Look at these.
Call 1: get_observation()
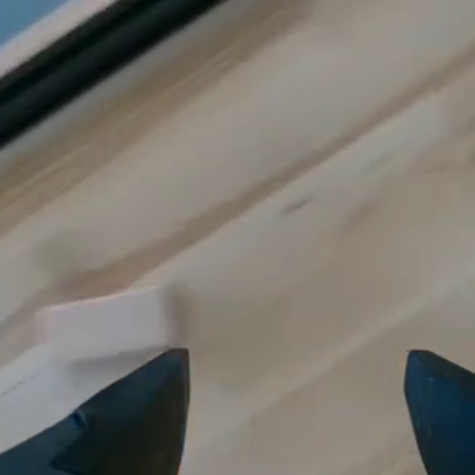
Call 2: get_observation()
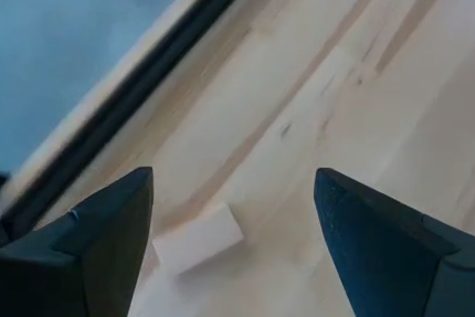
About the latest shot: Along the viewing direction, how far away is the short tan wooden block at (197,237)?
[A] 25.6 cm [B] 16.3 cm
[A]
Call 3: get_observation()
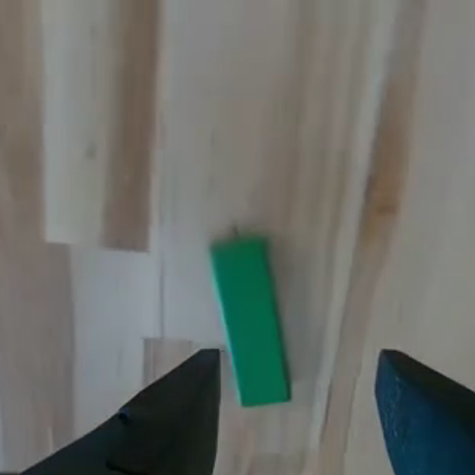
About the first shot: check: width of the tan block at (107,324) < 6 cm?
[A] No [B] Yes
[B]
